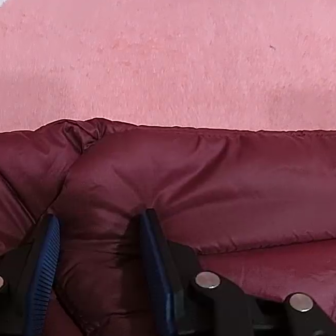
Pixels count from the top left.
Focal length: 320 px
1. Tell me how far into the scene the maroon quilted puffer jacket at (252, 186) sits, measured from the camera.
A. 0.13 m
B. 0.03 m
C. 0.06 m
A. 0.13 m
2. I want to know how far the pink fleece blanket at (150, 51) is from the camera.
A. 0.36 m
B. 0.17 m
B. 0.17 m
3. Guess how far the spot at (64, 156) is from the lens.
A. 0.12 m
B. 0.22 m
A. 0.12 m
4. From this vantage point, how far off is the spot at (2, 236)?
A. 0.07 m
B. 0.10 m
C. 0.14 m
B. 0.10 m
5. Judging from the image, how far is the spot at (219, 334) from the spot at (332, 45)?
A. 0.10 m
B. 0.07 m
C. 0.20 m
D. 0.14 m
C. 0.20 m
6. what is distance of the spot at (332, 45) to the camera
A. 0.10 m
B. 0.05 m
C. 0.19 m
C. 0.19 m
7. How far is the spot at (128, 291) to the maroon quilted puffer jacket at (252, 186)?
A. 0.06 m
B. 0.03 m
A. 0.06 m
